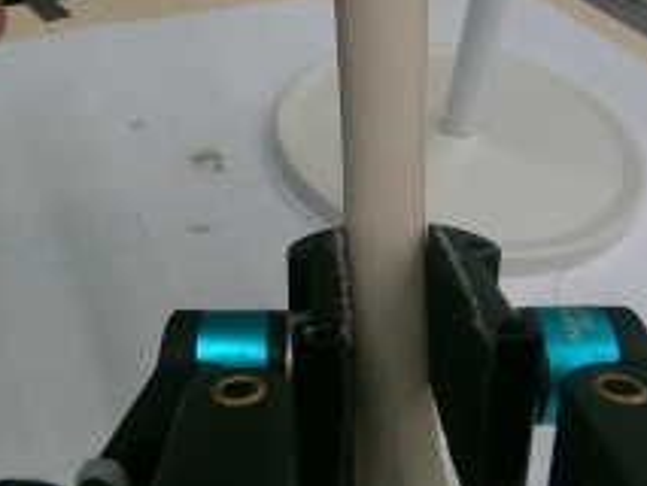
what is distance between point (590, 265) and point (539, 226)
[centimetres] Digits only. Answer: 3.1
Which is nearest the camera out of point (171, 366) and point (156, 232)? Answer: point (171, 366)
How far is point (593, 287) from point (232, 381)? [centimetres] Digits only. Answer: 27.3
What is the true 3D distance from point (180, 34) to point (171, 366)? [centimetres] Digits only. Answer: 42.7
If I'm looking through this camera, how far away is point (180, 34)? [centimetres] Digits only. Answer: 46.7
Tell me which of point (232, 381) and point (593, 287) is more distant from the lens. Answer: point (593, 287)
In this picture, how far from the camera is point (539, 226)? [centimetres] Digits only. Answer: 31.9
